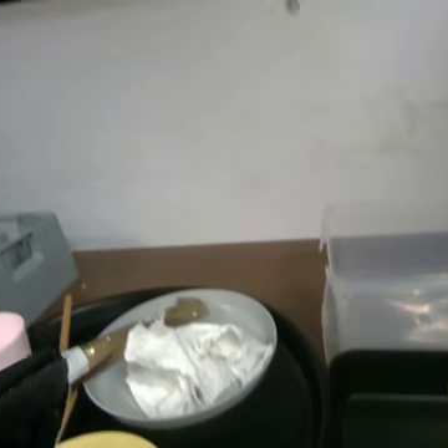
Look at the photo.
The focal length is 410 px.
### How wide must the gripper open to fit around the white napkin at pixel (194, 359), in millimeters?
~73 mm

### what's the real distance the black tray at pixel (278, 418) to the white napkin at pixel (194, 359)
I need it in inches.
~3.2 in

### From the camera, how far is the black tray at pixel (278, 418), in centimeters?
~32.1 cm

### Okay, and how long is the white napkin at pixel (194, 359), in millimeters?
~109 mm

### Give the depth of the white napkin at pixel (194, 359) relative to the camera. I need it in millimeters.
~332 mm

